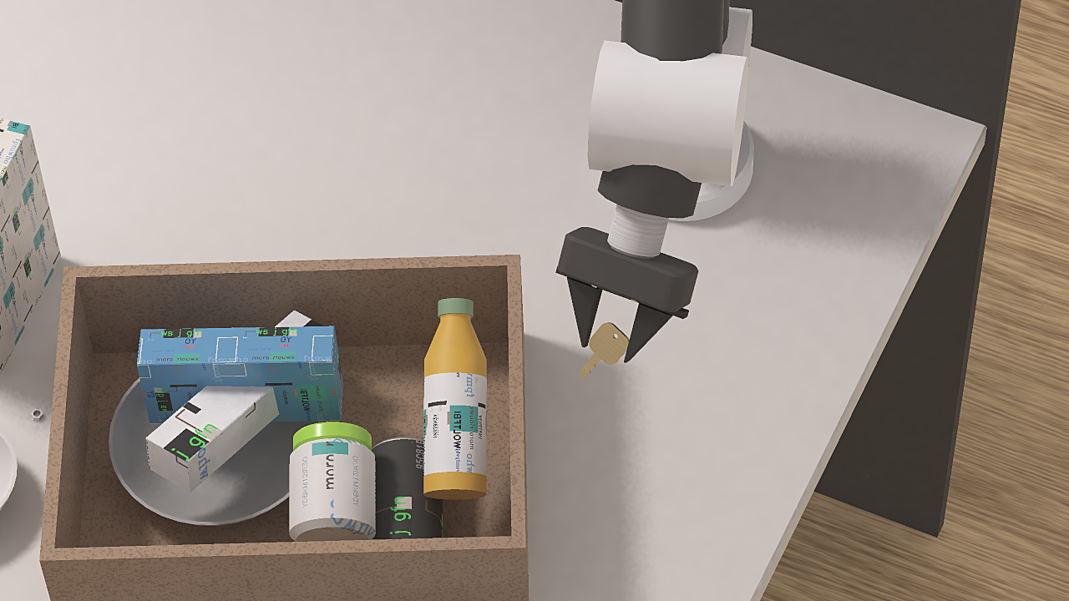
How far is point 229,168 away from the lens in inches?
121.44

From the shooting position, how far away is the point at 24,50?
317.5 cm

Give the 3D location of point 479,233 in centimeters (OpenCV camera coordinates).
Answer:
(-5.1, -6.2, 303.3)

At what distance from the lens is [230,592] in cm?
274.3

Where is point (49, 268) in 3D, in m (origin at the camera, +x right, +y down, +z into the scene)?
(-0.444, -0.029, 3.006)

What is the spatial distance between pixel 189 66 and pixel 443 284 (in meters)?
0.430

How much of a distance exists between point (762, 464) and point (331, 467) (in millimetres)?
392

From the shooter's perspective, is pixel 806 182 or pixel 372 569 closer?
pixel 372 569

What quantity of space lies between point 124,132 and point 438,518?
1.844 ft

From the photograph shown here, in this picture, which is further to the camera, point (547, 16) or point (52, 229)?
point (547, 16)

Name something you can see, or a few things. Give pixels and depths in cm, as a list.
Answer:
- box (243, 363): 279.5 cm
- bottle (455, 407): 277.0 cm

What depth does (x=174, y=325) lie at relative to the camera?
292.6 centimetres

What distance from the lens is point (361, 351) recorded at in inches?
116.32

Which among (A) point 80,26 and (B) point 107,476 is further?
(A) point 80,26

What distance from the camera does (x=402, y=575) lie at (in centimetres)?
272.6

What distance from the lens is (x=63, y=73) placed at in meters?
3.157

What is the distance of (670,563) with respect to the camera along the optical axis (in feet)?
9.256

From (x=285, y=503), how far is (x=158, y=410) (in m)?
0.137
